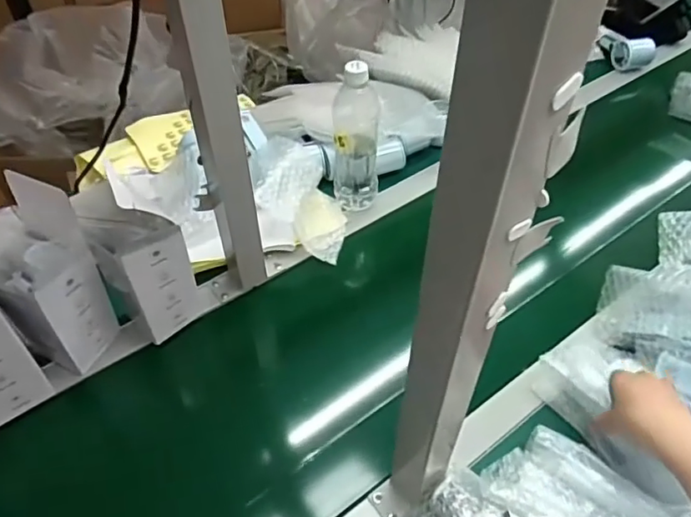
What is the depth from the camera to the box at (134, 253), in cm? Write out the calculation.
Opposite edges: (94, 183), (177, 332)
True size across the view ≈ 19.1 cm
Apparent size = sqrt((177 - 94)^2 + (332 - 183)^2) = 171 px
Focal length ≈ 560 px
Depth = focal length * true size / apparent size = 560 * 19.1 / 171 = 62.5 cm
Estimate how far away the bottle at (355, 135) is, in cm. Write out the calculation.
Opposite edges: (355, 59), (355, 211)
True size across the view ≈ 21.1 cm
Apparent size = 211 - 59 = 152 px
Depth = focal length * true size / apparent size = 560 * 21.1 / 152 = 77.7 cm
